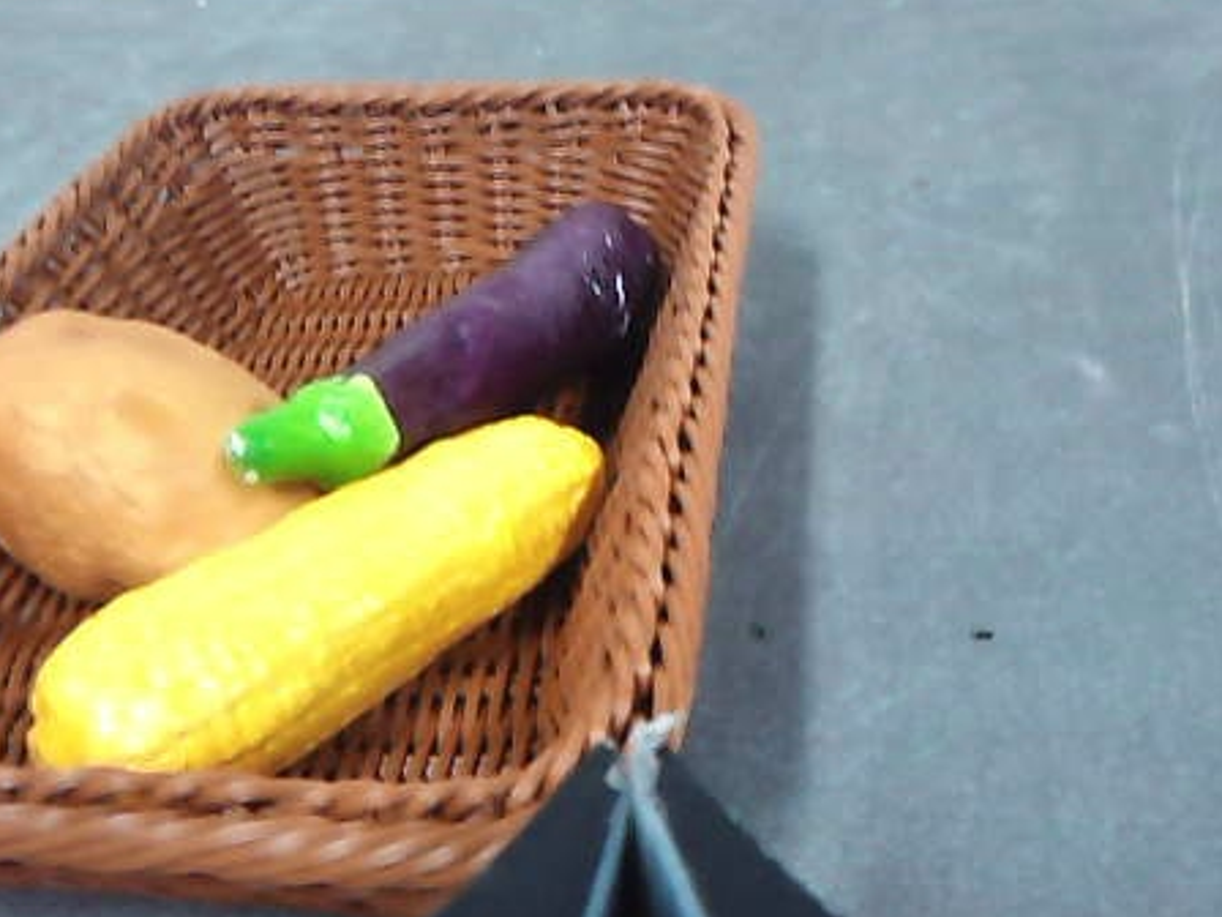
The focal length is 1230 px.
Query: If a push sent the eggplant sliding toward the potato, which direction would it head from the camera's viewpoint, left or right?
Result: left
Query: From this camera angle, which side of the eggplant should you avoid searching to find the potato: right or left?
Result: right
